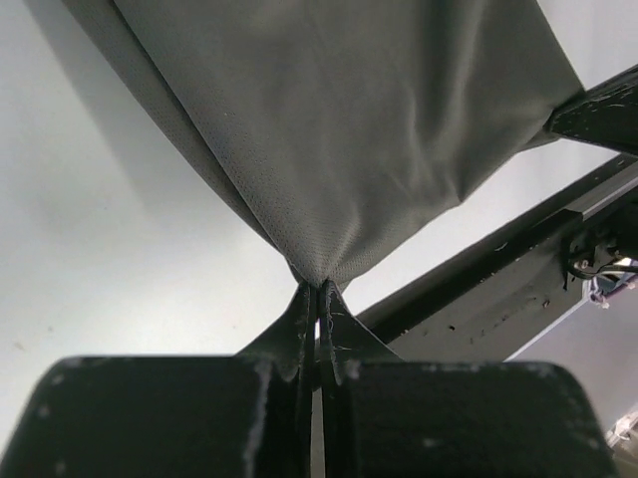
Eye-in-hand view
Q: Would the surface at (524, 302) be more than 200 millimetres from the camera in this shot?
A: yes
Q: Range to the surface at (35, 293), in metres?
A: roughly 0.182 metres
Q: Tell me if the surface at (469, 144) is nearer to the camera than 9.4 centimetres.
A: no
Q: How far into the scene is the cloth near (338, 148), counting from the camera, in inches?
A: roughly 7.7 inches
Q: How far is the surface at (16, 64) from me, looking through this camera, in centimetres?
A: roughly 15.2 centimetres
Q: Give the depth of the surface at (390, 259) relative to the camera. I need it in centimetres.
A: roughly 28.7 centimetres
